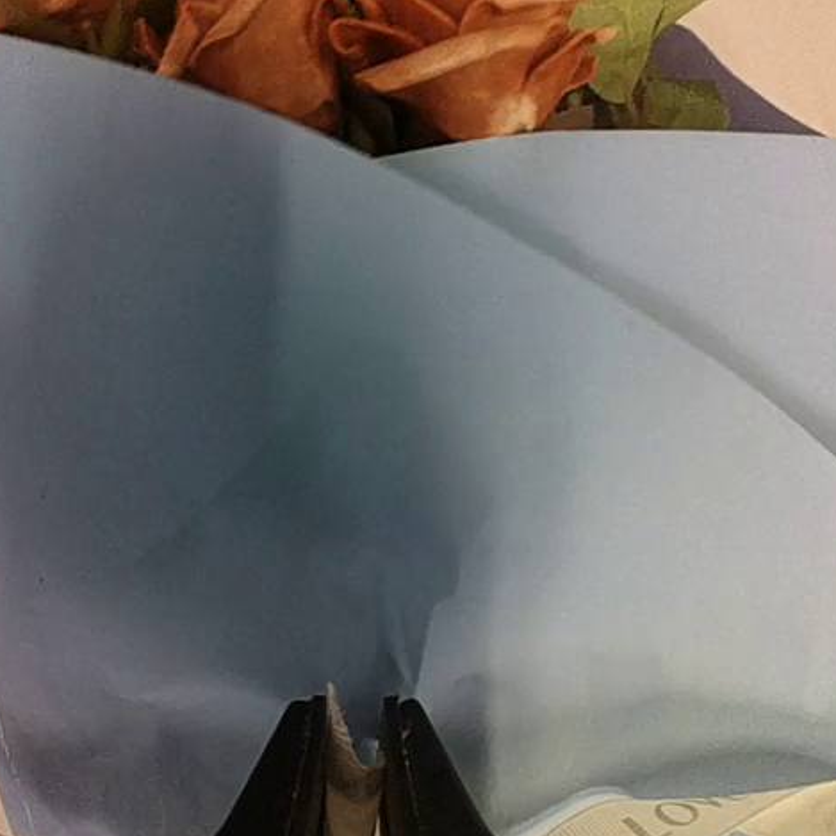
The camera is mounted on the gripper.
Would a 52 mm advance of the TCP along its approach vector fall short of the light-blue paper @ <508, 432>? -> no
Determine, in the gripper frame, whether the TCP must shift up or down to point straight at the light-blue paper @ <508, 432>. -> up
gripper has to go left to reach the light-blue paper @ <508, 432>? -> no
